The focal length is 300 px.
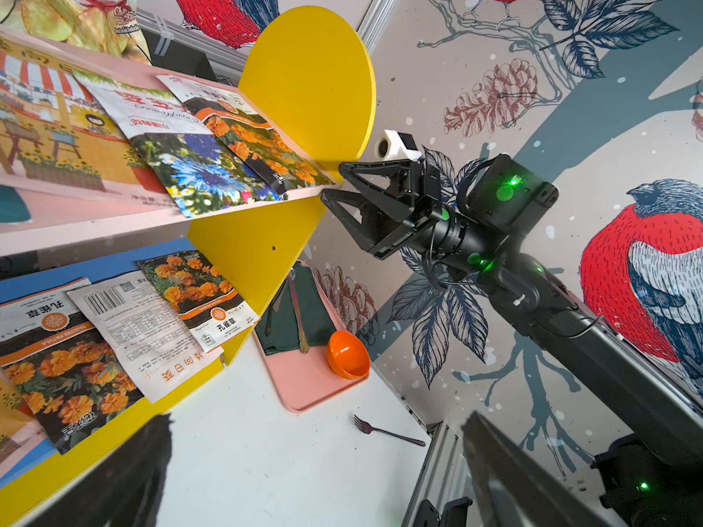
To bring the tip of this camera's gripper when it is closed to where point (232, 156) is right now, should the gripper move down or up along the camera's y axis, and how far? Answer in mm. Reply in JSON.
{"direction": "up", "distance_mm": 136}

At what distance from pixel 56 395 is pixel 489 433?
1.270 ft

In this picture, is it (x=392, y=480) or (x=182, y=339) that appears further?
(x=392, y=480)

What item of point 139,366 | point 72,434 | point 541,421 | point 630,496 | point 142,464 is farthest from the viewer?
point 541,421

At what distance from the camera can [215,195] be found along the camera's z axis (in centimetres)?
19.0

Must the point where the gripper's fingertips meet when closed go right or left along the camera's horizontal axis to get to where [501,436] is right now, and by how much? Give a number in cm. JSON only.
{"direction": "right", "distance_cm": 5.1}

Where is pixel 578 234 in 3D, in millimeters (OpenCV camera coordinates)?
(421, -52, 610)

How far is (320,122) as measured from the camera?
35.1cm

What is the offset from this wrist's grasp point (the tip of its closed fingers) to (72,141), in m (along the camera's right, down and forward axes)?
(-0.149, -0.114, 0.056)

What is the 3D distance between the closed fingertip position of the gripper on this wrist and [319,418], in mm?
570

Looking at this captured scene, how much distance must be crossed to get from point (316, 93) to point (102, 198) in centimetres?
27.3

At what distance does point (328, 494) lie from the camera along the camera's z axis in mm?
520

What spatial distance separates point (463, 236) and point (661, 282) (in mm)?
478

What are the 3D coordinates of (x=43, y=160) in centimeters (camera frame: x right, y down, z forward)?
(-15.5, -4.9, 13.1)

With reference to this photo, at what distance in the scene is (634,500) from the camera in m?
0.354

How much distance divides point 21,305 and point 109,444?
8.17 inches

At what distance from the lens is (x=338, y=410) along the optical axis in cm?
64.8

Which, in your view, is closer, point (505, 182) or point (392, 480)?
point (505, 182)

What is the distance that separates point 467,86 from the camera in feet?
2.077

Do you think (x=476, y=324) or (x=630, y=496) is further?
(x=476, y=324)

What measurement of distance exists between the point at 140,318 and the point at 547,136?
741 millimetres

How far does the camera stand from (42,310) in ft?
0.995

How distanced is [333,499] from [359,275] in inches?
19.23

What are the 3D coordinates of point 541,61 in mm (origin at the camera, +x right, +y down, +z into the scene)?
(339, -344, 573)

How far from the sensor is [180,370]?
0.352 m

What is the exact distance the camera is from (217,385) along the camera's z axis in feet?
1.702

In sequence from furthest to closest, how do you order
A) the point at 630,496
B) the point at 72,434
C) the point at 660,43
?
the point at 660,43 > the point at 630,496 > the point at 72,434
